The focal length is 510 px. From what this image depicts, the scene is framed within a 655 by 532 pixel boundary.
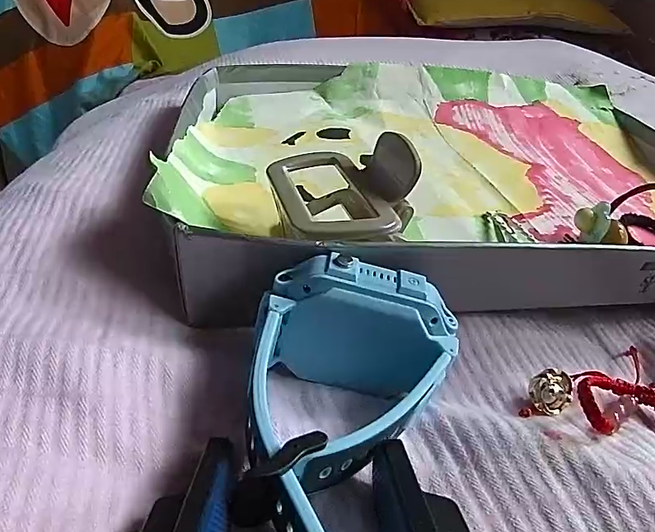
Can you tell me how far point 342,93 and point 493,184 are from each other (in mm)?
142

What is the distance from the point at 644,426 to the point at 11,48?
146.1 cm

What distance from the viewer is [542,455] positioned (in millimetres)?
118

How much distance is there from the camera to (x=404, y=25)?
127.2cm

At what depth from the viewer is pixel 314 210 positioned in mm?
172

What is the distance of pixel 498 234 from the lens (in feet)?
0.736

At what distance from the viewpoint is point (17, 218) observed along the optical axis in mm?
178

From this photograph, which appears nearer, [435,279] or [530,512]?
[530,512]

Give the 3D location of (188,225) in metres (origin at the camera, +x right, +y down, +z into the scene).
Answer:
(-0.041, -0.013, 0.148)

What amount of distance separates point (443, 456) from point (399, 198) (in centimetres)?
9.1

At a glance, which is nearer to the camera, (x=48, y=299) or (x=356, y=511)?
(x=356, y=511)

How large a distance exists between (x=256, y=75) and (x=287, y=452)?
1.032 feet

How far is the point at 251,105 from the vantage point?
34.0cm

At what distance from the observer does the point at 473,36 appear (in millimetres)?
1212

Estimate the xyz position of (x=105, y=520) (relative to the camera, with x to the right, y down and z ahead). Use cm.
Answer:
(-4.4, 4.9, 8.4)

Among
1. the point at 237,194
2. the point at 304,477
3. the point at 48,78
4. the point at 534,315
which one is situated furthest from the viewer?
the point at 48,78

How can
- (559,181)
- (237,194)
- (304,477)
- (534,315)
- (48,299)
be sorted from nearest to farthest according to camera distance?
1. (304,477)
2. (48,299)
3. (534,315)
4. (237,194)
5. (559,181)

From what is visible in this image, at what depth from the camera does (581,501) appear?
10.4 cm

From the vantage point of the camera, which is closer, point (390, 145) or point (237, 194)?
point (390, 145)

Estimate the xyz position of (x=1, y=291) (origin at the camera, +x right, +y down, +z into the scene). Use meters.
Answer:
(-0.106, 0.006, 0.141)

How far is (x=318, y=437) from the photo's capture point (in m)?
0.099

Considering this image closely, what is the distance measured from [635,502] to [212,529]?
103mm

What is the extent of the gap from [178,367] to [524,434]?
0.096 m
